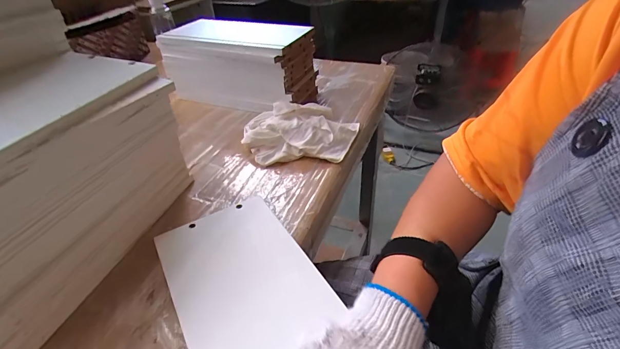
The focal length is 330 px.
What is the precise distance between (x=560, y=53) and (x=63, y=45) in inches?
21.92

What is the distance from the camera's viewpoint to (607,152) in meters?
0.177

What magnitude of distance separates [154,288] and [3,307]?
0.409 ft

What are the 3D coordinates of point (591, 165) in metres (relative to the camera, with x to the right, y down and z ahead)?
(0.158, -0.005, 0.183)

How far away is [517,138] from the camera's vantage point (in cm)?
26.6

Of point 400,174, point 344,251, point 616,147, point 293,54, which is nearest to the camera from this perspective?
point 616,147

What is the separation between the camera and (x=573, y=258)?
17.7 cm

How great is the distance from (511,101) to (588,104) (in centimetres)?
8.1

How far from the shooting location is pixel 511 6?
230.8cm

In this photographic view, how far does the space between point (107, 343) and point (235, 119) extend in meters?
0.465

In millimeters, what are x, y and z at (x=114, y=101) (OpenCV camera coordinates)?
(-211, -78, 352)

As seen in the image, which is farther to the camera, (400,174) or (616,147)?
(400,174)

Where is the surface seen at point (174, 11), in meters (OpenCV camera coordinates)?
(-0.644, -0.779, 1.554)

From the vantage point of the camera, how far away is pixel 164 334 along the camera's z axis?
0.321 metres

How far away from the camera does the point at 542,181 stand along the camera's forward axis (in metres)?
0.218

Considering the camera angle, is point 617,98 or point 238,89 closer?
point 617,98

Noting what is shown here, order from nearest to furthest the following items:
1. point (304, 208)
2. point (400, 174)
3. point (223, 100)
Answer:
1. point (304, 208)
2. point (223, 100)
3. point (400, 174)

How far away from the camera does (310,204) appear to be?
46.2cm

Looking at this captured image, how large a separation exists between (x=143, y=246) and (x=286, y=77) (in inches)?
15.42

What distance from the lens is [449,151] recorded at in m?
0.335

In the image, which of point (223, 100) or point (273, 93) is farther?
point (223, 100)

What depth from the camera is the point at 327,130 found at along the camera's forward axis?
1.858 ft

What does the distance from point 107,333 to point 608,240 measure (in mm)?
404
